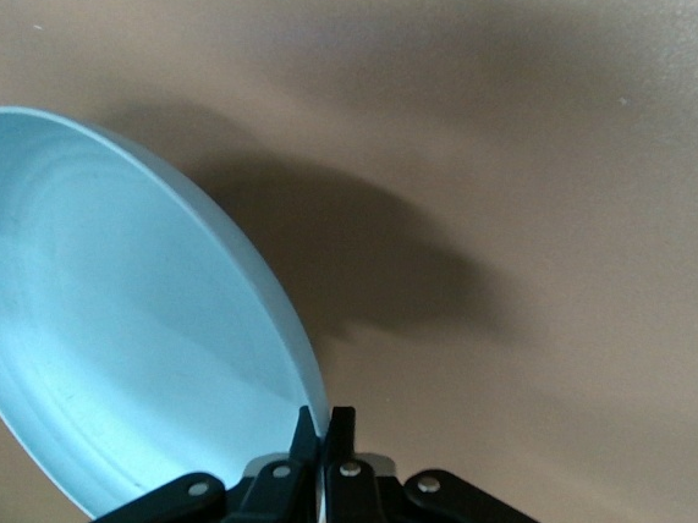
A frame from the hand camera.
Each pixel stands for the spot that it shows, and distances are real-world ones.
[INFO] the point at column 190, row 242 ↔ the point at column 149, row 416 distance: 4.0 in.
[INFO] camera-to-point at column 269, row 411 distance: 7.4 in.
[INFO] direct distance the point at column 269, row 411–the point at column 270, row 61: 5.3 in.
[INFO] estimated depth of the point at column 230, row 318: 7.0 in.
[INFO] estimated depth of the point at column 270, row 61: 7.1 in.
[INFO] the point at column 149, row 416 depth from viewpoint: 8.7 in.
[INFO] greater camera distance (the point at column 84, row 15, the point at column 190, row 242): The point at column 84, row 15.
